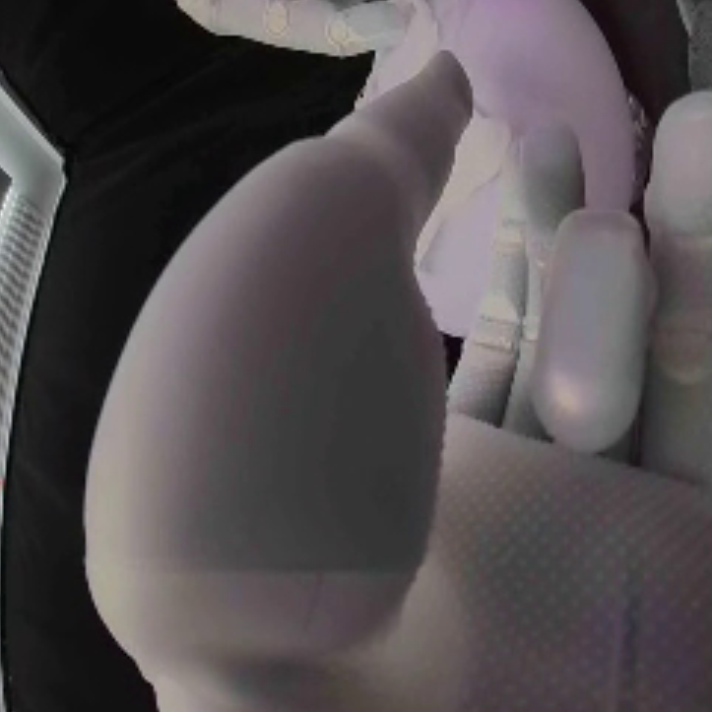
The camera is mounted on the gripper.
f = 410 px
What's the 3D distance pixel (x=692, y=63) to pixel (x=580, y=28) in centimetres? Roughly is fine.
5
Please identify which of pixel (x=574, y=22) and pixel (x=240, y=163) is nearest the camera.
pixel (x=574, y=22)
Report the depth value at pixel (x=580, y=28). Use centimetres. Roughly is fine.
12
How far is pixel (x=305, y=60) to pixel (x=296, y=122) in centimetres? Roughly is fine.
15
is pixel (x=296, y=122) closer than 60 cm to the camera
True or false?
false
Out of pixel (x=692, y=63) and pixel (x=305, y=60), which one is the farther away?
pixel (x=305, y=60)
